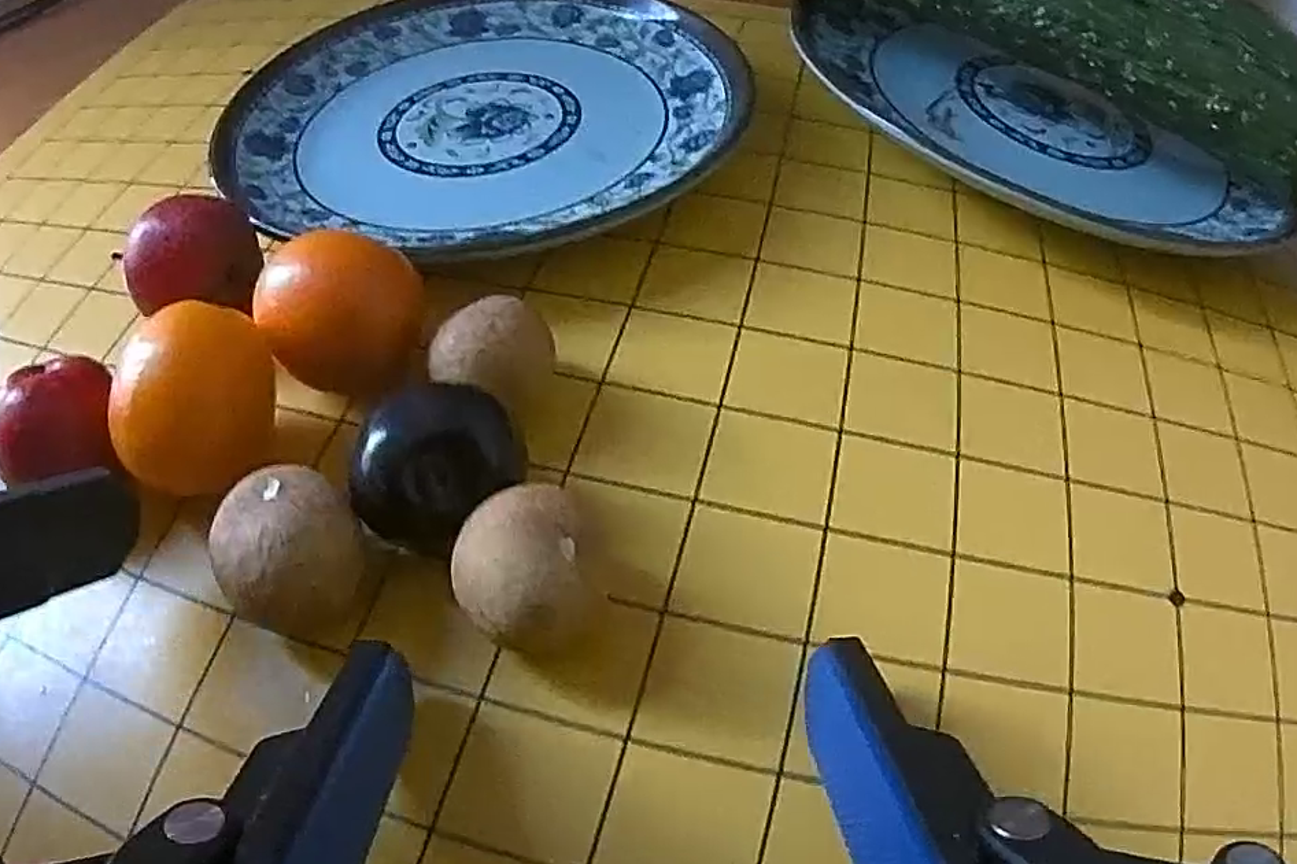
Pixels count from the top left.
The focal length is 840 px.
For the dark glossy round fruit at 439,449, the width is 1.1 inches.
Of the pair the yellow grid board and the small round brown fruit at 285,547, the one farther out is the yellow grid board.
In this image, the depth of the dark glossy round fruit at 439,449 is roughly 4.9 inches.
